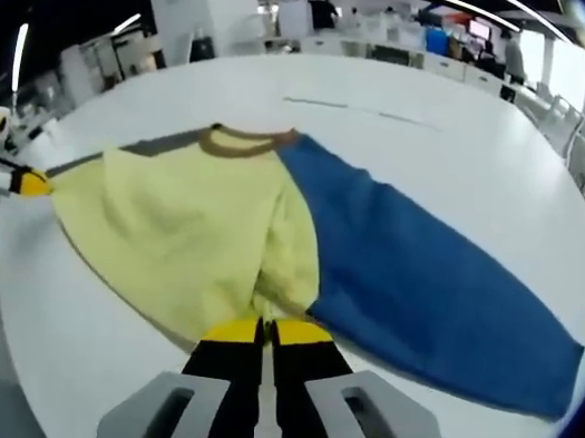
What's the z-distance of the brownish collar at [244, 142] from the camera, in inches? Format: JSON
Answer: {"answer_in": 11.0}
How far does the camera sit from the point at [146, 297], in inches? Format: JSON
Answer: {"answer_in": 5.6}
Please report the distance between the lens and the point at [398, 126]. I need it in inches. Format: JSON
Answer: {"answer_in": 12.1}
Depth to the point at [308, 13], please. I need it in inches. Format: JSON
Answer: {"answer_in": 66.6}
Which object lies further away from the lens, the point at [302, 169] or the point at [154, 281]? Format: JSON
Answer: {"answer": "point at [302, 169]"}
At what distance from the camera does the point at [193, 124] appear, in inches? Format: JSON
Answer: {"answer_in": 13.8}
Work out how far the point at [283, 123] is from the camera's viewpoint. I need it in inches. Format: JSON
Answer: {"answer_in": 12.7}
